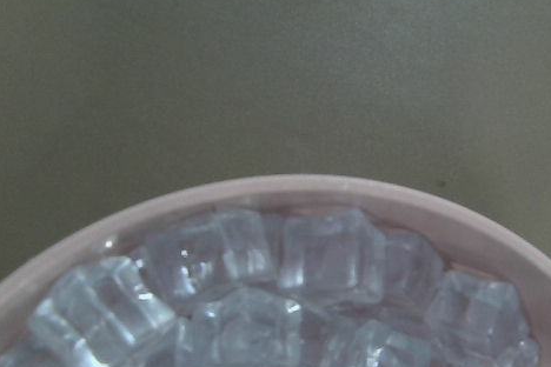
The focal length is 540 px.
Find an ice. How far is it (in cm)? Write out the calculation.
Pixel: (99, 314)
Endpoints: (54, 356), (143, 284)
Apparent size = sqrt((143 - 54)^2 + (356 - 284)^2) = 114 px
Physical size ≈ 2.8 cm
Depth = focal length * physical size / apparent size = 540 * 2.8 / 114 = 13.3 cm
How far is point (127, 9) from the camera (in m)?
0.20
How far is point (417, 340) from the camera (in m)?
0.17
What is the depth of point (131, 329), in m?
0.14
